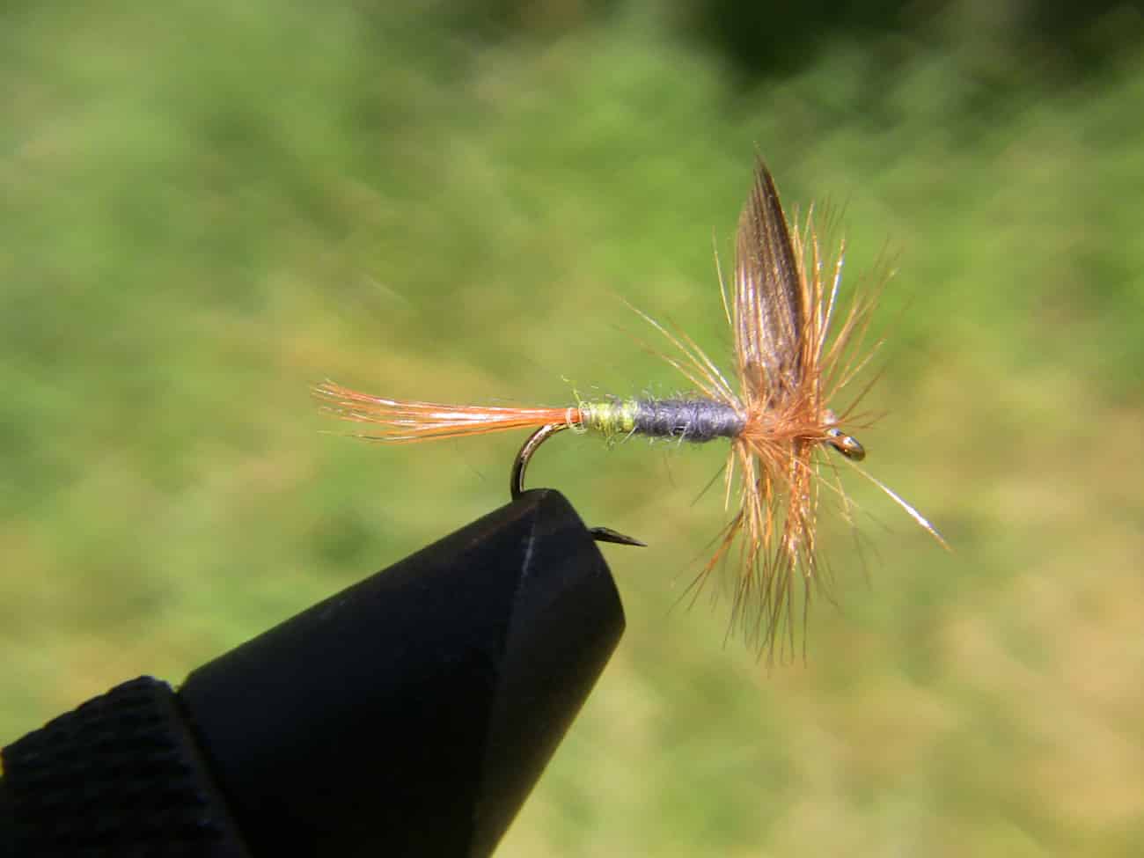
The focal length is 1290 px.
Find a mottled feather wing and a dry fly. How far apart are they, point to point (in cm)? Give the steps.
Mottled feather wing: at (766, 297), depth ≈ 3.6 cm
Dry fly: at (723, 408), depth ≈ 3.6 cm
Offset in the image plane ≈ 0.3 cm
Depth offset = 3.6 - 3.6 = 0.0 cm
Total distance = √(offset in the image plane² + depth offset²) = √(0.3² + 0.0²) = 0.3 cm
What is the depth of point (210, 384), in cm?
4.5
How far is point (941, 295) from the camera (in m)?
0.047
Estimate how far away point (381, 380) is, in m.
0.045
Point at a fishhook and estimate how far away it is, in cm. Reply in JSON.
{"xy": [519, 481], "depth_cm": 3.2}
